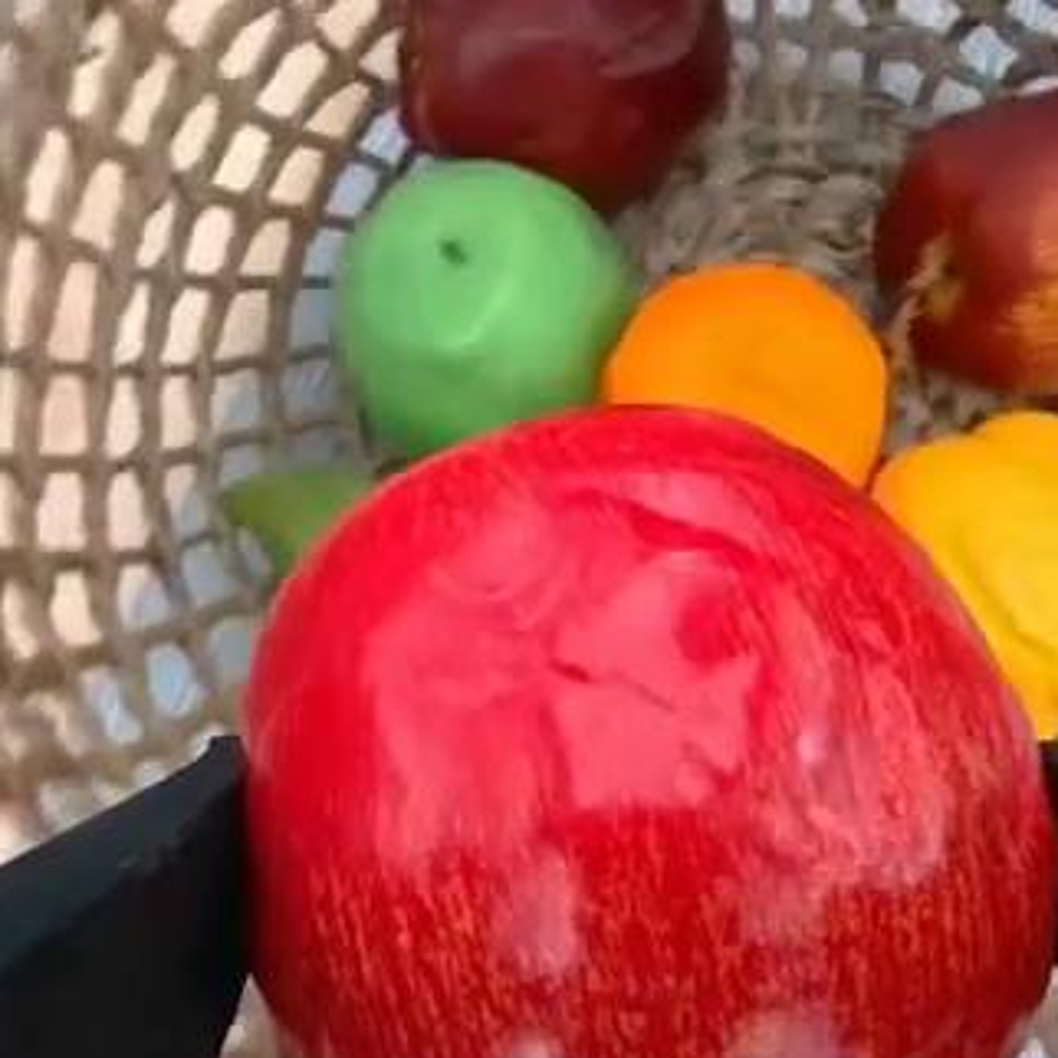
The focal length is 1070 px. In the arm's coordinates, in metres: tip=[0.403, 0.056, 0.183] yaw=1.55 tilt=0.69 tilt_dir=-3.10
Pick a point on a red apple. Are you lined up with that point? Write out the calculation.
Red apple: at (645, 790)
Spot straight below the gripper: (660, 778)
Offset right in the picture ~ -0.003 m
Offset up in the picture ~ -0.006 m
Picture right, in the arm's axes = (cos(yaw), sin(yaw)) = (cos(1.55), sin(1.55)) = (0.021, 1.000)
Picture up, in the arm's axes = (-sin(yaw), cos(yaw)) = (-1.000, 0.021)
Move = offset right * picture right + offset up * picture up = -0.003 * (0.021, 1.000) + (-0.006) * (-1.000, 0.021) = (0.006, -0.003) m
Goal = tip + move = (0.403, 0.056) + (0.006, -0.003) = (0.409, 0.053) m
Length of the move = sqrt(0.006**2 + (-0.003)**2) = 0.007 m
Lined up (within 0.02 m)? 0.007 < 0.02, so yes
